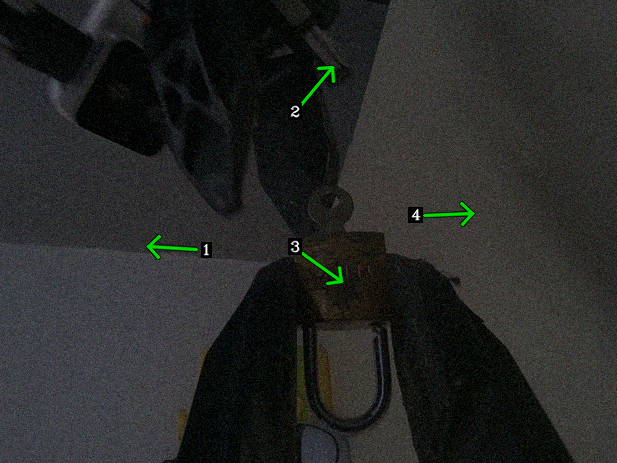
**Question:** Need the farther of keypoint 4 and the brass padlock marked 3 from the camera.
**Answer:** Keypoint 4 is the more distant one.

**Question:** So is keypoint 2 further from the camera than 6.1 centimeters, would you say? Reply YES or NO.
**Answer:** YES.

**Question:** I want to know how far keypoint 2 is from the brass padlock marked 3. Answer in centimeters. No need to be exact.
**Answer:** Straight line: 9 centimeters.

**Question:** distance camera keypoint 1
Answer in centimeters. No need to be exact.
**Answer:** Keypoint 1 sits about 80 centimeters away.

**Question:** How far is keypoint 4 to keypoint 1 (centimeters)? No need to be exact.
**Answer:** Roughly 69 centimeters.

